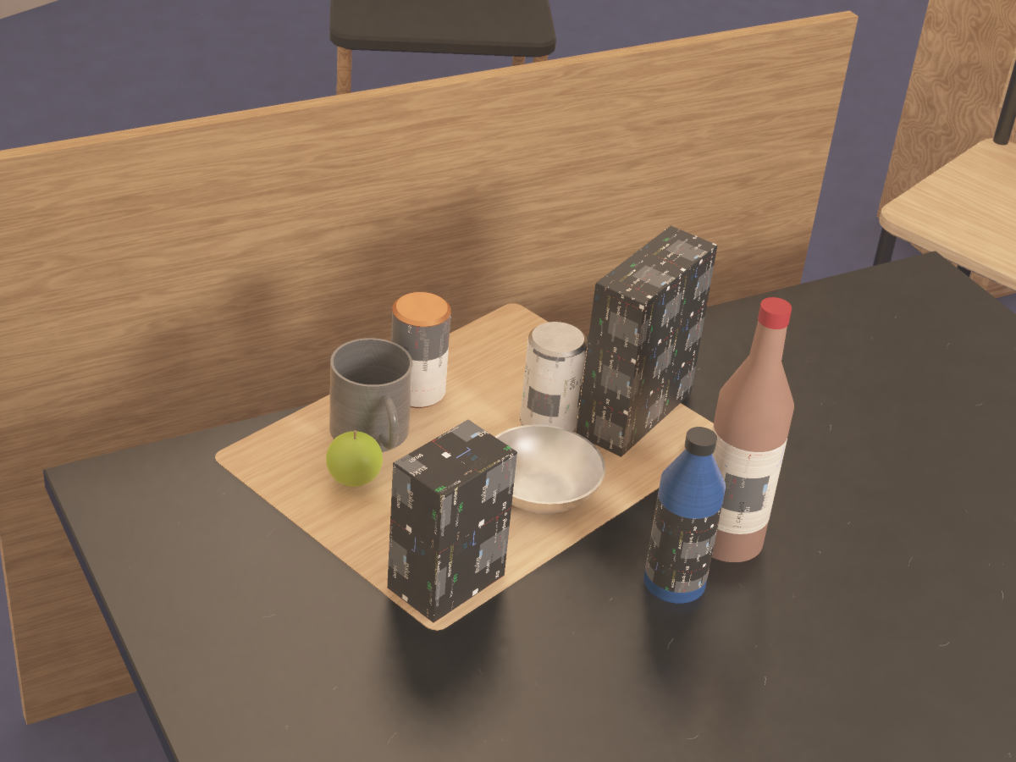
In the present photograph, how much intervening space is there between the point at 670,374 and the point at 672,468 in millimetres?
289

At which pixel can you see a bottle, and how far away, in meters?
(753, 437), 1.668 meters

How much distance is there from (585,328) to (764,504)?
774mm

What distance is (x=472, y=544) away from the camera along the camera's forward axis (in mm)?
1646

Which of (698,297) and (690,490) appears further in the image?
(698,297)

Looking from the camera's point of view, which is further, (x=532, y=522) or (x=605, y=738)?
(x=532, y=522)

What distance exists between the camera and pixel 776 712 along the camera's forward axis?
1604mm

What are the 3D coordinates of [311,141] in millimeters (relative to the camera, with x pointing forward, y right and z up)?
(2051, -239, 292)

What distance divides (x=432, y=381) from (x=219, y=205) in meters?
0.36

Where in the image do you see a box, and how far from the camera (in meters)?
(450, 519), 1.591 meters

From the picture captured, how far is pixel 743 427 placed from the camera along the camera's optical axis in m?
1.67

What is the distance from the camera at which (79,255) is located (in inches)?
78.23

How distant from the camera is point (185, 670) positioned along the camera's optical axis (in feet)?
5.21

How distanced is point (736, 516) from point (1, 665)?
126.1 centimetres

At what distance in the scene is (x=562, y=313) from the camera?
95.38 inches

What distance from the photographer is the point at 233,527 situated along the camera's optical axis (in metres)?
1.75

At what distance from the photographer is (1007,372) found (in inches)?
82.26

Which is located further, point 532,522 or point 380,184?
point 380,184

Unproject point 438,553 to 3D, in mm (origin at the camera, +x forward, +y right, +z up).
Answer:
(1605, -67, -165)
